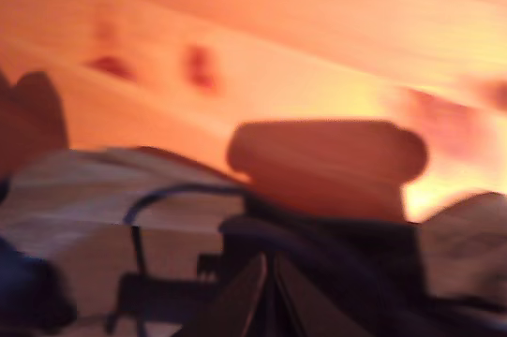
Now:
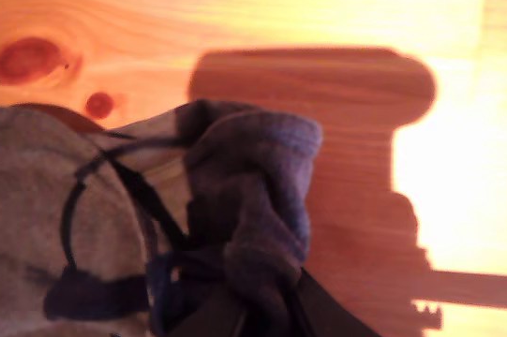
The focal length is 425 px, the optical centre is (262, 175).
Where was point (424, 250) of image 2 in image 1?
out of view
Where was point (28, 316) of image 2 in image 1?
out of view
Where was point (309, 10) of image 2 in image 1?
out of view
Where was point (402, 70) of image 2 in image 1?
out of view
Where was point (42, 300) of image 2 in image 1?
out of view
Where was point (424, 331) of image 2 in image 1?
out of view
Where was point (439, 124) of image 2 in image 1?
out of view
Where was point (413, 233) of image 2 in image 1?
out of view
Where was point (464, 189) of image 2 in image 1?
out of view
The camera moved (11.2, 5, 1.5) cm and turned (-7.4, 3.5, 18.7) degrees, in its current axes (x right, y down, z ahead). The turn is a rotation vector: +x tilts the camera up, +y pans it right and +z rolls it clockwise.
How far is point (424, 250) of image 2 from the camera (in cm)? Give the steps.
Same point in image 1: out of view, so can't triangulate
Depth ≈ 16.2 cm
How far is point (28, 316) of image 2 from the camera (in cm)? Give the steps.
Same point in image 1: out of view, so can't triangulate
Depth ≈ 19.7 cm
